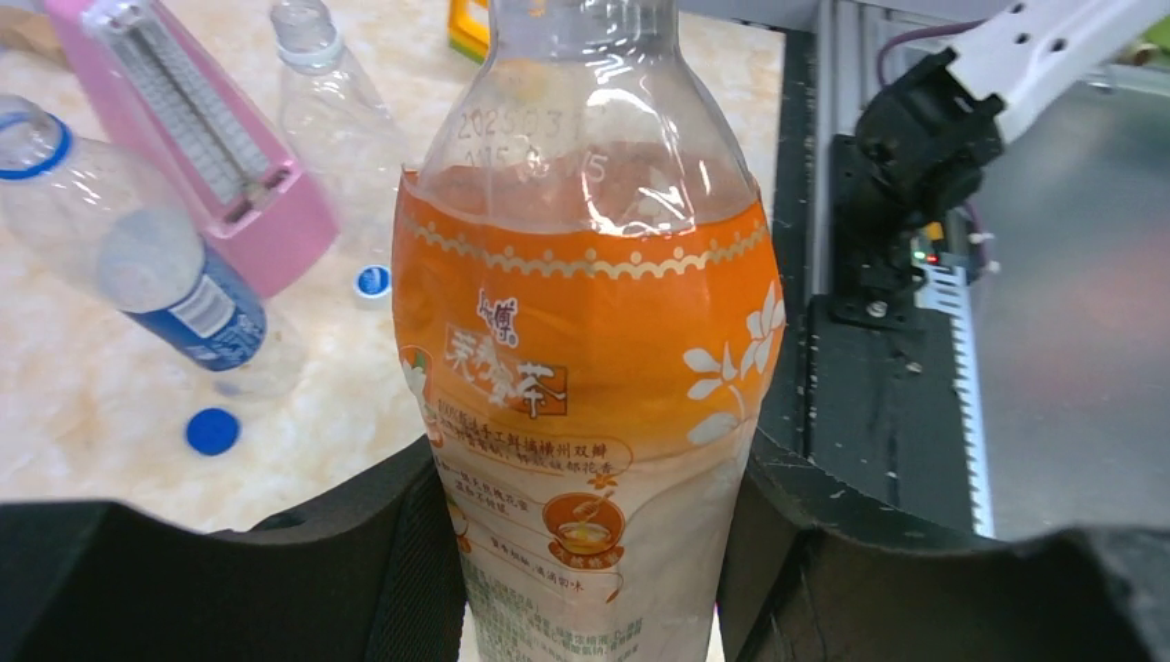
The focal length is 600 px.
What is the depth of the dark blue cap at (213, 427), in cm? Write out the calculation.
Real size ≈ 3.1 cm
Opposite edges: (213, 408), (213, 455)
Apparent size = 455 - 408 = 47 px
Depth = focal length × real size / apparent size = 600 × 3.1 / 47 = 39.6 cm
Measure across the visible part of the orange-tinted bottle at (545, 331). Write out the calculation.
Real size ≈ 5.8 cm
Opposite edges: (395, 331), (782, 331)
Apparent size = 782 - 395 = 387 px
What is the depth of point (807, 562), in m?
0.076
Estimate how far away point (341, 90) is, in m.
0.321
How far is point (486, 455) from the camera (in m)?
0.087
